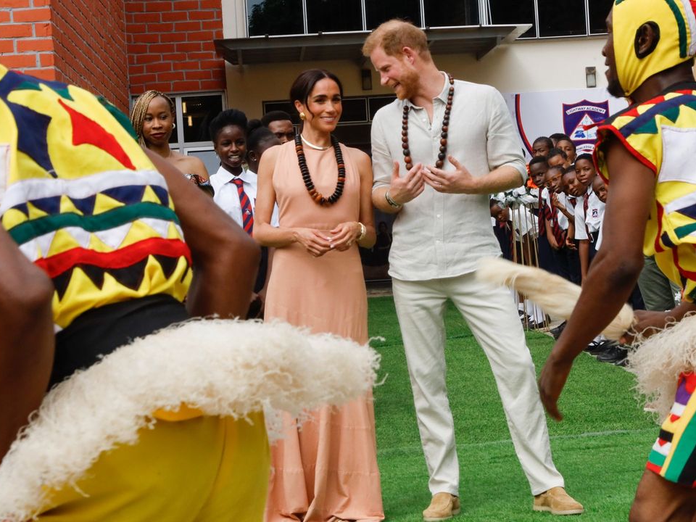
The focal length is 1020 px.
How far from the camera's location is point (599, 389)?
812 cm

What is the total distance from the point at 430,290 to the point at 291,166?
98cm

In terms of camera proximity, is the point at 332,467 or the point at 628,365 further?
the point at 332,467

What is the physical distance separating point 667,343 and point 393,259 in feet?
8.40

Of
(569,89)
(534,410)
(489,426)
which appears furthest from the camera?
(569,89)

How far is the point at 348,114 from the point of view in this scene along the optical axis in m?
17.2

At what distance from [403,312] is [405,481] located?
1.20 metres

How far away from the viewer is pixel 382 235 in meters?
18.4

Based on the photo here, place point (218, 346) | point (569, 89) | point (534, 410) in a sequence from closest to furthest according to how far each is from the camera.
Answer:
point (218, 346)
point (534, 410)
point (569, 89)

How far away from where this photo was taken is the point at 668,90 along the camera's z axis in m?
3.07

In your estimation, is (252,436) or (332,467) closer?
(252,436)

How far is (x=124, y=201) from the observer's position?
6.21 ft

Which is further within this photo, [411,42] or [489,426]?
[489,426]

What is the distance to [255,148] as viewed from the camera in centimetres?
710

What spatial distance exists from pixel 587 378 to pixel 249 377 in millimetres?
7223

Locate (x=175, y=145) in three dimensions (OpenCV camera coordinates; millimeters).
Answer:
(-2621, -1762, 15712)

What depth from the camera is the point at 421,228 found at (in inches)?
207

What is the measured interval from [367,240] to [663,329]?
97.7 inches

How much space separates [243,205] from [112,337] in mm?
4809

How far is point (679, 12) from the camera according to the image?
10.2ft

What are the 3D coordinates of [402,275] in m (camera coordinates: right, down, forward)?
(0.28, 0.08, 5.28)

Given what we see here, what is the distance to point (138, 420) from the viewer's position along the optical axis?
5.77 feet

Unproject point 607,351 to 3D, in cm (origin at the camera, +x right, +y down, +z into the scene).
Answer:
(246, 86, 965)
